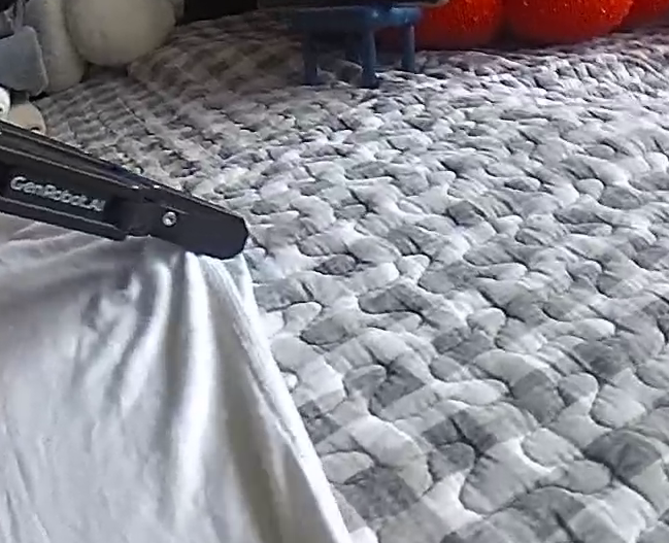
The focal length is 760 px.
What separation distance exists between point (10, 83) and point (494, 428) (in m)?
0.48

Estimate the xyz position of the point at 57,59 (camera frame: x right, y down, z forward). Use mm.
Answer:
(-259, -208, 676)

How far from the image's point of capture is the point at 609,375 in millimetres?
231

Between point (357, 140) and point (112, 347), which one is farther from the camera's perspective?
point (357, 140)

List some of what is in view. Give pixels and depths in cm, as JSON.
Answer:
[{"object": "grey plush toy", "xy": [108, 11], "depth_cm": 66.3}, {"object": "white garment", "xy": [36, 449], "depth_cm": 22.9}]

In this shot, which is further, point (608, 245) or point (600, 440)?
point (608, 245)

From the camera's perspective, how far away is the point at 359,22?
510mm

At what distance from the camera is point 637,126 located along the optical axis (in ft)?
1.25

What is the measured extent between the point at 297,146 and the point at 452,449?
24.6 centimetres

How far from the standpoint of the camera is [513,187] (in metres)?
0.34

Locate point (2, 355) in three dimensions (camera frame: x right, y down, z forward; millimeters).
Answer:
(-128, 29, 276)

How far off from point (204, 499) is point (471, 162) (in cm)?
22.0

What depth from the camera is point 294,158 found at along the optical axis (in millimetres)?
405

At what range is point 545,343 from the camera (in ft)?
0.82

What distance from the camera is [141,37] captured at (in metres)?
0.68

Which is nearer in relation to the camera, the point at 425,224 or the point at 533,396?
the point at 533,396

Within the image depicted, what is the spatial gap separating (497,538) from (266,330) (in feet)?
0.40

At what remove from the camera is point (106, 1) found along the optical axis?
662 millimetres
